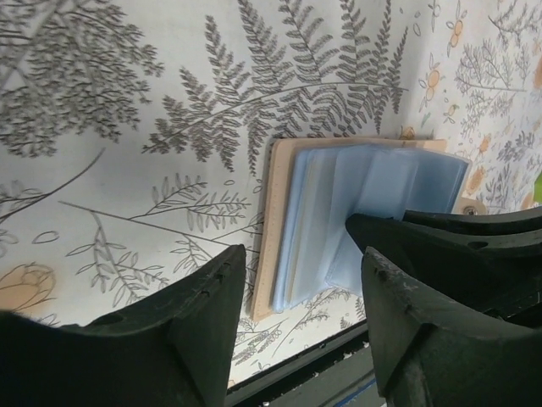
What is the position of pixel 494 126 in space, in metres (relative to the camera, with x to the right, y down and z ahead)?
(0.211, -0.073, 0.324)

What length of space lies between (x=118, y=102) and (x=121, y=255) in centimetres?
5.9

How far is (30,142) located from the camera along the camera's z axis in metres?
0.117

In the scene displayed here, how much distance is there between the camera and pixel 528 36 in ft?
0.978

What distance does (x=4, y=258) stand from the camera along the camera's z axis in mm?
125

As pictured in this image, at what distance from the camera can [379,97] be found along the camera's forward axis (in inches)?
8.18

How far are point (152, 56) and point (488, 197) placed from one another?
0.384 meters

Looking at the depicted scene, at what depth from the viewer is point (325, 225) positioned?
0.211 meters

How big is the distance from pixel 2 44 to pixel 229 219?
0.331 feet

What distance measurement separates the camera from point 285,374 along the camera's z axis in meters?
0.259

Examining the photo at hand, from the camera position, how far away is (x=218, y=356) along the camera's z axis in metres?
0.108

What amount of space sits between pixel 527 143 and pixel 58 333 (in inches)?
19.20

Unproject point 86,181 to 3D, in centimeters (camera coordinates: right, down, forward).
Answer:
(-6.3, -0.8, 13.1)

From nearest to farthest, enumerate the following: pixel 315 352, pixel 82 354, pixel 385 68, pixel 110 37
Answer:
pixel 82 354
pixel 110 37
pixel 385 68
pixel 315 352

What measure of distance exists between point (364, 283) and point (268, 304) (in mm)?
90

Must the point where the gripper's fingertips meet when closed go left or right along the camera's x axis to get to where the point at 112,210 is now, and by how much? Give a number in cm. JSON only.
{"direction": "left", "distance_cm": 7.1}

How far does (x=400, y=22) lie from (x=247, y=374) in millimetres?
227

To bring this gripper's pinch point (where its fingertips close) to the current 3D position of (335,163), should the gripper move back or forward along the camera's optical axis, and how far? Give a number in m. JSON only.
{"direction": "forward", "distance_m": 0.050}

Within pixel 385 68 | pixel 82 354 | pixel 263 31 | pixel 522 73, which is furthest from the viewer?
pixel 522 73

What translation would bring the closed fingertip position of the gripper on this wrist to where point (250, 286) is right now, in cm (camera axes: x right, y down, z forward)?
(-2.3, 2.5, 5.2)

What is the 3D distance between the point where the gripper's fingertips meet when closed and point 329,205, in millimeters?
64

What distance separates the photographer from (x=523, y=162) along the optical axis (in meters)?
0.418

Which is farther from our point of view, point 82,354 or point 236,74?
point 236,74

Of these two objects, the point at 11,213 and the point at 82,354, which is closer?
the point at 82,354

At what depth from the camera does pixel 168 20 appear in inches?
5.00

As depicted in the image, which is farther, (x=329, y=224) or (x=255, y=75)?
(x=329, y=224)

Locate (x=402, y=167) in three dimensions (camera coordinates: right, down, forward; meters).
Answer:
(0.082, -0.022, 0.220)
